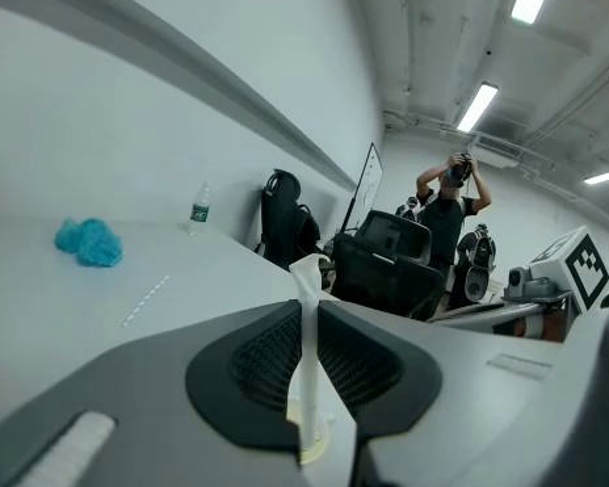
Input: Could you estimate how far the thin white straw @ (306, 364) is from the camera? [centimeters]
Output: 12.2 cm
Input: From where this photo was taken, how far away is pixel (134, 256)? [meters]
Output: 0.455 m
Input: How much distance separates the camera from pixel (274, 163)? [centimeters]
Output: 143.3 cm
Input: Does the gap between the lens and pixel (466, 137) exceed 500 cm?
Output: Nope
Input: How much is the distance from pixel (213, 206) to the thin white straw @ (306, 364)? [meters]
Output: 1.157 m
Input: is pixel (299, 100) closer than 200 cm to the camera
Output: Yep
